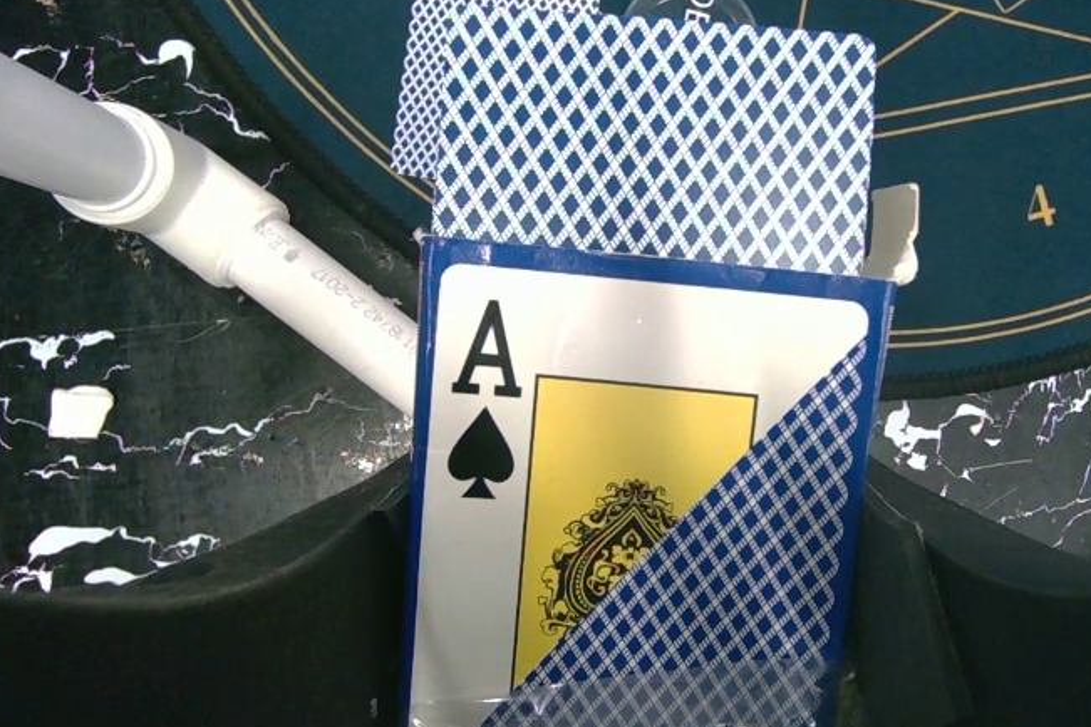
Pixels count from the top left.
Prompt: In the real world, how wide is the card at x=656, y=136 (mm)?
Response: ~33 mm

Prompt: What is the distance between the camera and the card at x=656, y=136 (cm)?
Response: ~10 cm

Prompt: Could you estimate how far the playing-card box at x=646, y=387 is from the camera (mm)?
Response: ~101 mm

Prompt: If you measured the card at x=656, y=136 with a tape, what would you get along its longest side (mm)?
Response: ~62 mm

